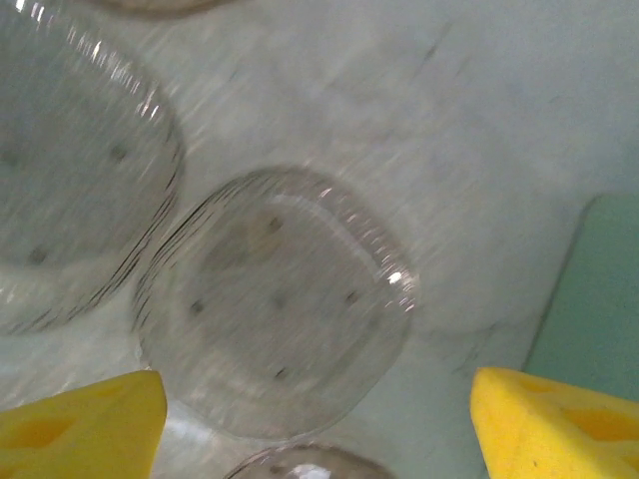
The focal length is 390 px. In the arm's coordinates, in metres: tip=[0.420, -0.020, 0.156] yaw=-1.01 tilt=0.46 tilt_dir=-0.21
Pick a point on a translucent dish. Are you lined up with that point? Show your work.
Translucent dish: at (275, 314)
Spot straight below the gripper: (236, 275)
Error right in the image ≈ 0.021 m
Error up in the image ≈ -0.024 m
Image right, in the arm's axes = (cos(yaw), sin(yaw)) = (cos(-1.01), sin(-1.01)) = (0.532, -0.847)
Image up, in the arm's axes = (-sin(yaw), cos(yaw)) = (0.847, 0.532)
Move = error right × image right + error up × image up = 0.021 × (0.532, -0.847) + (-0.024) × (0.847, 0.532) = (-0.009, -0.031) m
Target = tip + move = (0.420, -0.020) + (-0.009, -0.031) = (0.411, -0.051) m
Length of the move = √((-0.009)² + (-0.031)²) = 0.032 m
Lined up (within 0.02 m)? 0.032 ≥ 0.02, so no
